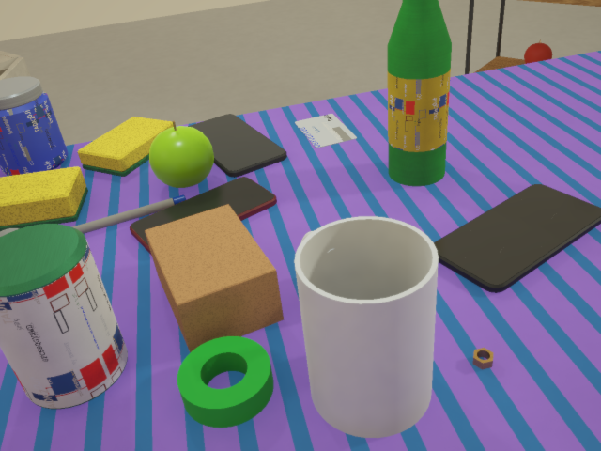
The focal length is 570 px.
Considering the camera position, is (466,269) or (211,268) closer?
(211,268)

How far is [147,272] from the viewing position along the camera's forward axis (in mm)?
518

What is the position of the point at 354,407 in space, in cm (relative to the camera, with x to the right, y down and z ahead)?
(3.2, 10.8, 34.2)

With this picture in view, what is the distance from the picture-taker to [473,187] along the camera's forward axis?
0.585 metres

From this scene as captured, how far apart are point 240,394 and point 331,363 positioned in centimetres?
7.5

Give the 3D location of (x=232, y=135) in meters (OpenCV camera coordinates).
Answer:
(-0.086, -0.113, 0.725)

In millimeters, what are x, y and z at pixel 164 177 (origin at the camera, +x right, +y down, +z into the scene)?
(-144, -51, 612)

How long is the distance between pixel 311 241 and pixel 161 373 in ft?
0.524

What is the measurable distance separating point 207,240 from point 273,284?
0.072 metres

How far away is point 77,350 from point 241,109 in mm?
2604

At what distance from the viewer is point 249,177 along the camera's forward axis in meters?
0.648

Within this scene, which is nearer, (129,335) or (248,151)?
(129,335)

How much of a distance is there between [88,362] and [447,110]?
397 millimetres

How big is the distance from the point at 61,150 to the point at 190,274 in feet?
1.248

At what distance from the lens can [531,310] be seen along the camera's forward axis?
43.4 centimetres

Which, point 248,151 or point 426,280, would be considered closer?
point 426,280

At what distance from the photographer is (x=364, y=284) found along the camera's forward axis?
0.387 metres

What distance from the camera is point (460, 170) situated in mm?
616

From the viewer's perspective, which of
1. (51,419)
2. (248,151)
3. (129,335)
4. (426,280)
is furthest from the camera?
(248,151)

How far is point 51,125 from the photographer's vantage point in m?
0.691

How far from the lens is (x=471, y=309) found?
440 millimetres

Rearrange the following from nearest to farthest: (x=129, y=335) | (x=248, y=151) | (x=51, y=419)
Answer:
1. (x=51, y=419)
2. (x=129, y=335)
3. (x=248, y=151)

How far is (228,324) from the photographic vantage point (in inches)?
16.83
